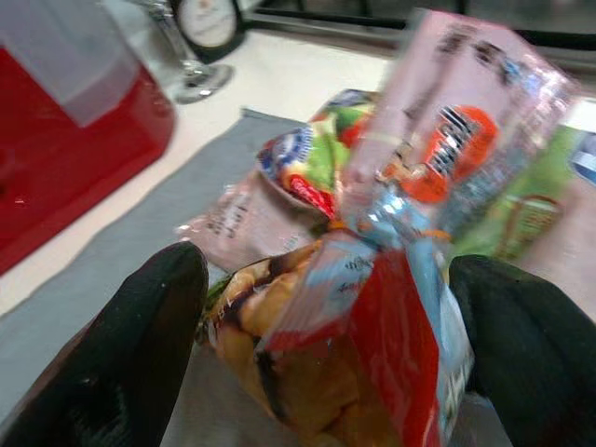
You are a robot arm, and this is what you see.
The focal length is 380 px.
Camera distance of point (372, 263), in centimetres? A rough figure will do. 9 centimetres.
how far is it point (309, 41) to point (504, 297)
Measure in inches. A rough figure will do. I'd say 13 inches.
